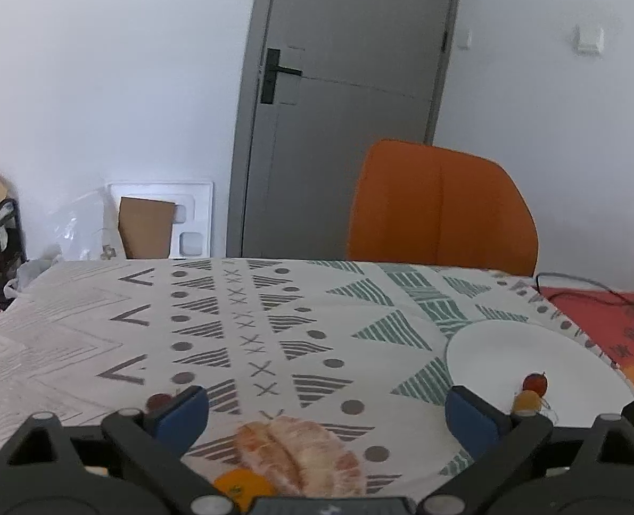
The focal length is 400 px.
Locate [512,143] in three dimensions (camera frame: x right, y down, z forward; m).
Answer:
(0.680, -0.417, 1.236)

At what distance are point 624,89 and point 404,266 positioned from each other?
0.87 meters

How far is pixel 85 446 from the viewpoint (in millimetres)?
79

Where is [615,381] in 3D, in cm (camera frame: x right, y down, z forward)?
(29.9, 11.6, 29.9)

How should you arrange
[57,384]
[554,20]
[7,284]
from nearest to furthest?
[57,384] → [554,20] → [7,284]

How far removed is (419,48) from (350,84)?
14.83 inches

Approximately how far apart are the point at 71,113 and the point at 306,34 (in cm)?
102.2

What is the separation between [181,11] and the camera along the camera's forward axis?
130.5cm

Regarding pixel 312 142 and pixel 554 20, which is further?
pixel 312 142

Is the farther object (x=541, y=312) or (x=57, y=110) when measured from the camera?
(x=57, y=110)

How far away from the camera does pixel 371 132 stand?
66.58 inches

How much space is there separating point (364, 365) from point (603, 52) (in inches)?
45.02

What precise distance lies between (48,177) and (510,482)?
73.32 inches

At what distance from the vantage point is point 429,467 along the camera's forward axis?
0.788 ft

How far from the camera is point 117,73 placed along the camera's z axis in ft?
4.40

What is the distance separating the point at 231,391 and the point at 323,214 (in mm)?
1533

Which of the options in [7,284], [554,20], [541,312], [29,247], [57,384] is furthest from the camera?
[29,247]

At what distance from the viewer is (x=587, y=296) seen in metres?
0.59

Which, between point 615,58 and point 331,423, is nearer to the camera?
point 331,423

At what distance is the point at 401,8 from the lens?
1.48 m

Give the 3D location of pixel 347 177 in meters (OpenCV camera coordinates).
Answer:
(0.133, -0.359, 1.747)

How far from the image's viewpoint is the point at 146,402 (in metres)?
0.25

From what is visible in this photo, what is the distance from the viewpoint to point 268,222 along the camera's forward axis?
5.725ft
